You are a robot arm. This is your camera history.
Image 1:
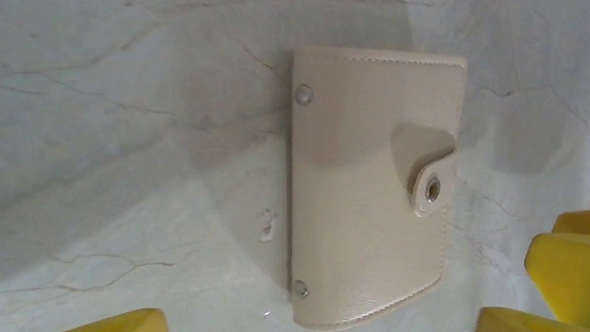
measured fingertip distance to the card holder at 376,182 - 7 cm.
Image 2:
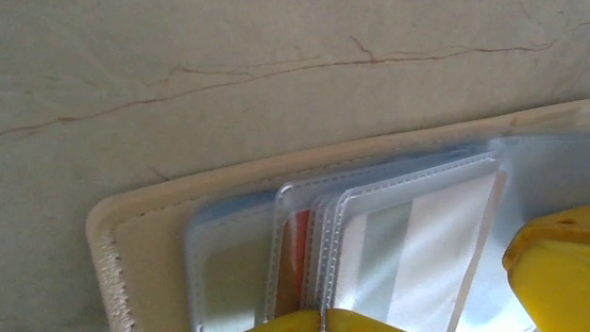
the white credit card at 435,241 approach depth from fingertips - 2 cm.
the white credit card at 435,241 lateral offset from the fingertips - Right 3 cm.
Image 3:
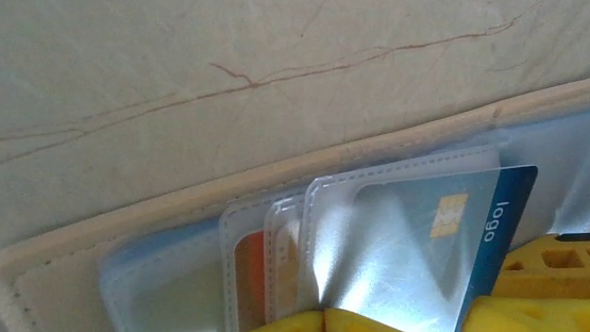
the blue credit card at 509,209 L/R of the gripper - Right.
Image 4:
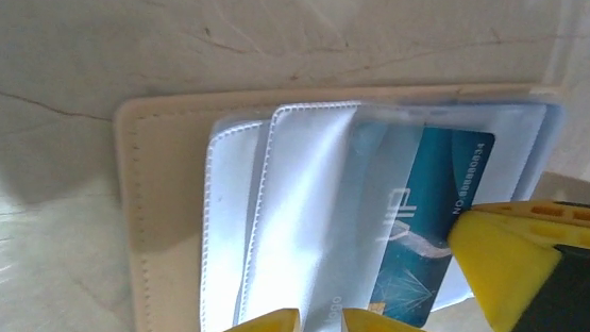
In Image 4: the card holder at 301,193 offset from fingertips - Left 1 cm, up 1 cm, forward 4 cm.
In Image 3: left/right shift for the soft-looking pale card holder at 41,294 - Left 4 cm.
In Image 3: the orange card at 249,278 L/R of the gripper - Left.
